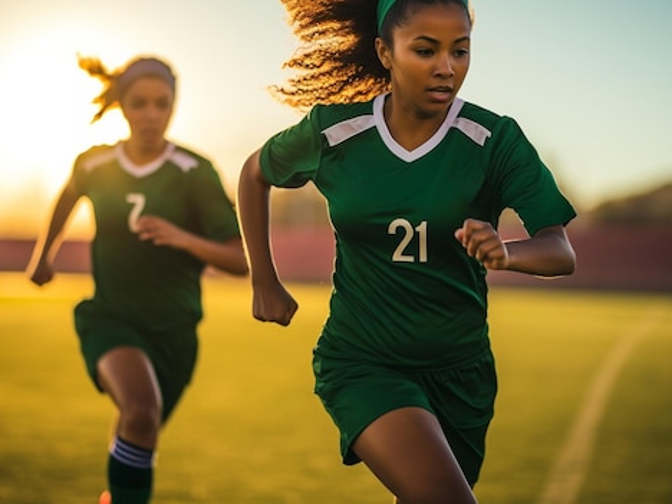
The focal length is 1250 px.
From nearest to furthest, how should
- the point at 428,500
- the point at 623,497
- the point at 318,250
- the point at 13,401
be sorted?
1. the point at 428,500
2. the point at 623,497
3. the point at 13,401
4. the point at 318,250

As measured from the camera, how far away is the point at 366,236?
3.86 m

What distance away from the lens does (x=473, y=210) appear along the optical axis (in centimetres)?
377

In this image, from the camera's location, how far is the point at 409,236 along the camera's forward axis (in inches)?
149

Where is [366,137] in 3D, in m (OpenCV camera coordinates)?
(0.10, -0.36, 3.88)

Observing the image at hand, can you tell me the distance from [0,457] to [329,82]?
488 centimetres

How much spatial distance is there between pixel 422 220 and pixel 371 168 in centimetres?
24

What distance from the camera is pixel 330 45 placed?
4.37m

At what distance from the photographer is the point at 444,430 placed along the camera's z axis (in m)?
3.97

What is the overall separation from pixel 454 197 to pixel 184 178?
2446mm

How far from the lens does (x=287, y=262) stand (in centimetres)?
5010

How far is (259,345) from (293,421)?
831 cm

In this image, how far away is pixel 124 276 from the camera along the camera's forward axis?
584cm

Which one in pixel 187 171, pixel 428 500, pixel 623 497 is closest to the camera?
pixel 428 500

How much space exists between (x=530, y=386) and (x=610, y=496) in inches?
242

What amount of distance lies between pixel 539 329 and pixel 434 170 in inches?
778

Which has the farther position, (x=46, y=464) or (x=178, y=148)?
(x=46, y=464)

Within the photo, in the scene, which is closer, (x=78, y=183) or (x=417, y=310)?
(x=417, y=310)

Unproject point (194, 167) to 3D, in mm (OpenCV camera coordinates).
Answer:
(-673, -403, 5942)

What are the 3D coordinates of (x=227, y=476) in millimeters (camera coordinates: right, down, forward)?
(-674, 1392, 7759)

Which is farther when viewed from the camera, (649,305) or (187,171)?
(649,305)

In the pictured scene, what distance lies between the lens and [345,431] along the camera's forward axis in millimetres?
3818

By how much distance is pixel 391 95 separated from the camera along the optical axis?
4.01m
